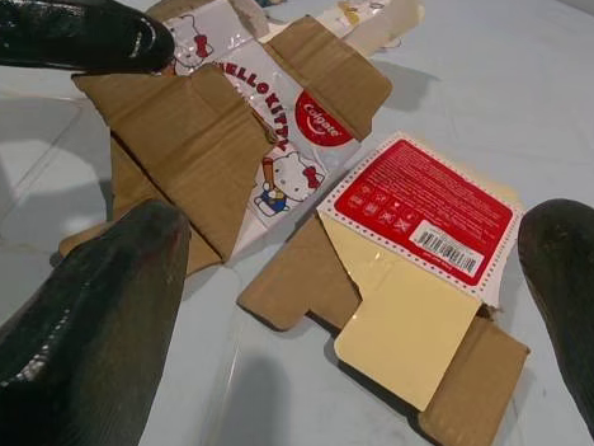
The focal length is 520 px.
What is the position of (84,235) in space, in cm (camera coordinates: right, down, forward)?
(-8.7, 0.5, 21.4)

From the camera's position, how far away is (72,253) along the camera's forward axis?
0.08 m

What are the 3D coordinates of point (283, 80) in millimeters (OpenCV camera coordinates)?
(-7, -72, 254)

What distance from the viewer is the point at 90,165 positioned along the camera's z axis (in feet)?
0.83

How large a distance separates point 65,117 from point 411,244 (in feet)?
0.64

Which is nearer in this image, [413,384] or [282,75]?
[413,384]

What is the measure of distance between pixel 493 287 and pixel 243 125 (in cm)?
13.7

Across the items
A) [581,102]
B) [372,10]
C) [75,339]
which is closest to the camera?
[75,339]

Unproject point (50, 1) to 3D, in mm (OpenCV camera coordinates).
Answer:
(-95, -85, 195)

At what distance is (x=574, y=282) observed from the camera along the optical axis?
0.267ft

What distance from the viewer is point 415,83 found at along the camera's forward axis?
384 mm

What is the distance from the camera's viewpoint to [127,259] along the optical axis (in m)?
0.08

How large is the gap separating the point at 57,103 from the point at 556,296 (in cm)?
27.7

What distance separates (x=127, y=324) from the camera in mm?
73

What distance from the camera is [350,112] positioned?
250 mm

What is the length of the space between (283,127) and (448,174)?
9.4 centimetres

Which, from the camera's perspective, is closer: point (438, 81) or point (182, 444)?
point (182, 444)

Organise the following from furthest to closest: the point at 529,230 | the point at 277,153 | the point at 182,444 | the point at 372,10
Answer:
the point at 372,10, the point at 277,153, the point at 182,444, the point at 529,230

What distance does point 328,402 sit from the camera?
18.5 cm

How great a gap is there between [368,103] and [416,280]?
92 millimetres

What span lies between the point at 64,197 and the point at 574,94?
16.14 inches

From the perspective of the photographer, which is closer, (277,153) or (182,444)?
(182,444)

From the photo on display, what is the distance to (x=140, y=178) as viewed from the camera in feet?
0.75
